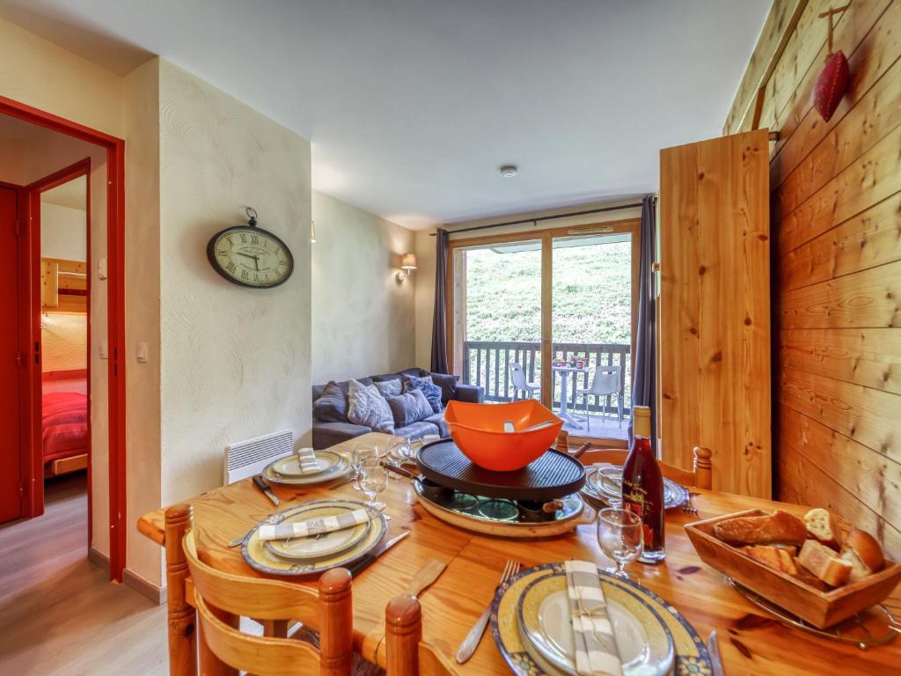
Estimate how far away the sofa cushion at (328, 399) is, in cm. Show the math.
Edges: (330, 381), (330, 422)
Real size ≈ 32.7 cm
Size in pixels = 422 − 381 = 41 px
Focal length ≈ 390 px
Distance from the camera = focal length × real size ÷ size in pixels = 390 × 32.7 ÷ 41 = 311.0 cm
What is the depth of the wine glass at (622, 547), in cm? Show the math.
Edges: (621, 508), (621, 576)
Real size ≈ 13.7 cm
Size in pixels = 576 − 508 = 68 px
Distance from the camera = focal length × real size ÷ size in pixels = 390 × 13.7 ÷ 68 = 78.6 cm
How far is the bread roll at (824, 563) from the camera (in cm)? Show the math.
Edges: (801, 548), (849, 581)
Real size ≈ 9.7 cm
Size in pixels = √((849 − 801)² + (581 − 548)²) = 58 px
Distance from the camera = focal length × real size ÷ size in pixels = 390 × 9.7 ÷ 58 = 65.2 cm
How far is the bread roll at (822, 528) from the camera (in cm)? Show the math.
Edges: (818, 507), (835, 549)
Real size ≈ 8.9 cm
Size in pixels = √((835 − 818)² + (549 − 507)²) = 45 px
Distance from the camera = focal length × real size ÷ size in pixels = 390 × 8.9 ÷ 45 = 77.1 cm
